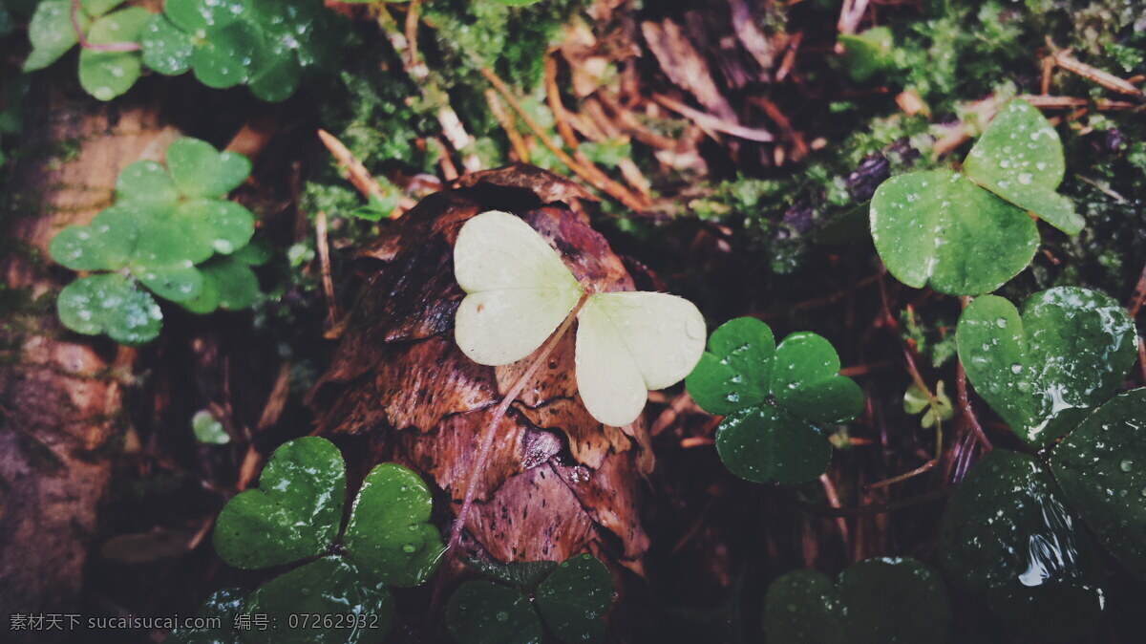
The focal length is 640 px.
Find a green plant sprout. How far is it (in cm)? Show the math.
Location: (162, 246)
Endpoints: (64, 324), (250, 171)
Span in the image = √((250 - 64)² + (324 - 171)²) = 241 px
True span ≈ 3.1 cm
Depth = focal length × true span / span in the image = 640 × 3.1 / 241 = 8.2 cm
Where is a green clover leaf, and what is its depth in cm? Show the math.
Location: (975, 210)
Endpoints: (888, 269), (1060, 148)
Span in the image = √((1060 - 888)² + (269 - 148)²) = 210 px
True span ≈ 2.1 cm
Depth = focal length × true span / span in the image = 640 × 2.1 / 210 = 6.4 cm
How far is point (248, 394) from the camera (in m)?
0.08
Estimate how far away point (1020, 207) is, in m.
0.06
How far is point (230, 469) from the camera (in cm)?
7.9
